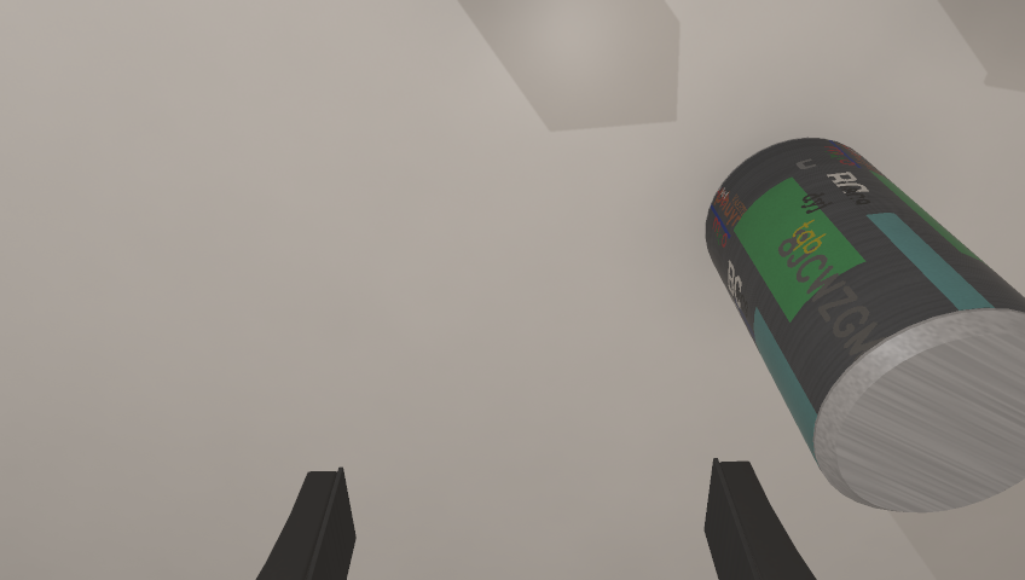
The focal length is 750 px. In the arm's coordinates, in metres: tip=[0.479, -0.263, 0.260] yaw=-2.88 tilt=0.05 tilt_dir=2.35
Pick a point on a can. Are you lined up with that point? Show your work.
Can: pixel (874, 328)
Going straight down, the gripper lands at: (509, 161)
Gap right in the image ≈ 0.086 m
Gap up in the image ≈ -0.001 m
Image right, in the arm's axes = (cos(yaw), sin(yaw)) = (cos(-2.88), sin(-2.88)) = (-0.966, -0.259)
Image up, in the arm's axes = (-sin(yaw), cos(yaw)) = (0.259, -0.966)
Move = gap right × image right + gap up × image up = 0.086 × (-0.966, -0.259) + (-0.001) × (0.259, -0.966) = (-0.083, -0.021) m
New position = tip + move = (0.479, -0.263) + (-0.083, -0.021) = (0.396, -0.284) m
Distance to move = √((-0.083)² + (-0.021)²) = 0.086 m
Lined up (within 0.02 m)? 0.086 ≥ 0.02, so no
